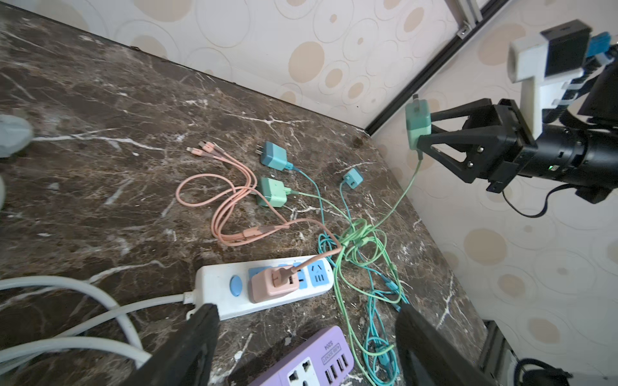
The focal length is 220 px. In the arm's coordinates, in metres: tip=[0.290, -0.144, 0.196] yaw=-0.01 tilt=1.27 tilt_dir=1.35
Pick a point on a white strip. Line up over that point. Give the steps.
White strip: pixel (219, 290)
Where the gripper would land: (195, 367)
Error right in the picture ≈ -0.002 m
Error up in the picture ≈ 0.058 m
Picture right, in the arm's axes = (cos(yaw), sin(yaw)) = (cos(-0.01), sin(-0.01)) = (1.000, -0.010)
Picture up, in the arm's axes = (-sin(yaw), cos(yaw)) = (0.010, 1.000)
Move = error right × picture right + error up × picture up = -0.002 × (1.000, -0.010) + 0.058 × (0.010, 1.000) = (-0.001, 0.058) m
New position = tip + move = (0.290, -0.144) + (-0.001, 0.058) = (0.289, -0.086) m
Length of the move = √((-0.001)² + 0.058²) = 0.058 m
Lined up before the move (within 0.02 m)? 0.058 ≥ 0.02, so no
